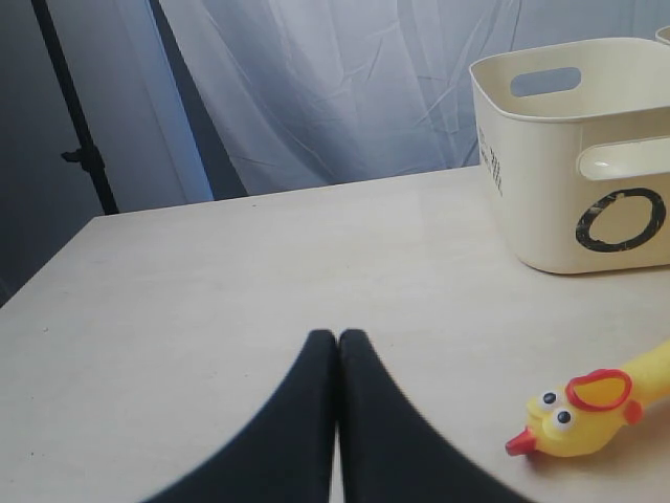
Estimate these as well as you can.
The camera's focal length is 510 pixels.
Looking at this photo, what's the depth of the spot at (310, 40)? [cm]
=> 79.7 cm
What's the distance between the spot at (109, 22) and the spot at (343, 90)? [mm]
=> 482 mm
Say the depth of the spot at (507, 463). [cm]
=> 30.2 cm
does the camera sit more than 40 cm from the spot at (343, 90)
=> yes
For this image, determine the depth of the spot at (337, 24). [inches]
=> 30.4 in
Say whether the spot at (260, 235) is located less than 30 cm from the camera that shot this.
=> no
